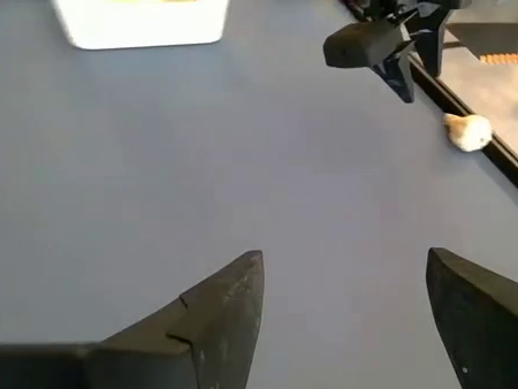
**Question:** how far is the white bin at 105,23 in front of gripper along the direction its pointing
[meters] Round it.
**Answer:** 0.35 m

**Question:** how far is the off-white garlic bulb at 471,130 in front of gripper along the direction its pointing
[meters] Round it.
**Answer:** 0.35 m

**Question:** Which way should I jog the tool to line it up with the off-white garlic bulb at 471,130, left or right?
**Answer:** Right

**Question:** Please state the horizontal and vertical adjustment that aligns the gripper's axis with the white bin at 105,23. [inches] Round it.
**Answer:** Left by 9 in; up by 4 in

